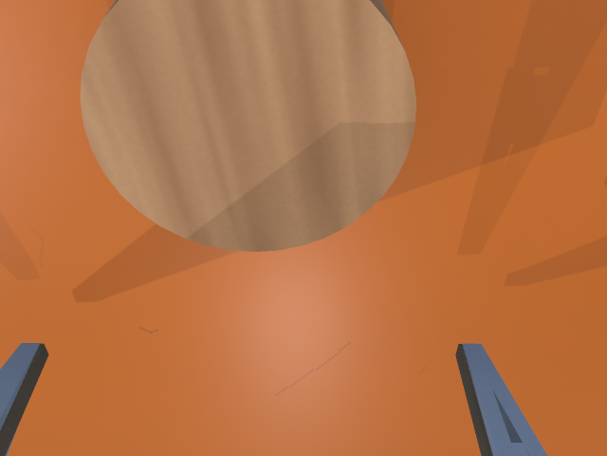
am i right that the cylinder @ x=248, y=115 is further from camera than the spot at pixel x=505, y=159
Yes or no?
No.
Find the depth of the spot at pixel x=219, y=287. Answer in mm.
132
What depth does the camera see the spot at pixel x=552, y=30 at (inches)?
3.8
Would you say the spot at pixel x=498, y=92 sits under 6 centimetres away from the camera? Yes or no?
No.
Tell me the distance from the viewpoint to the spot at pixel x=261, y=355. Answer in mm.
149
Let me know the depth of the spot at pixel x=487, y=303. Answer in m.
0.139
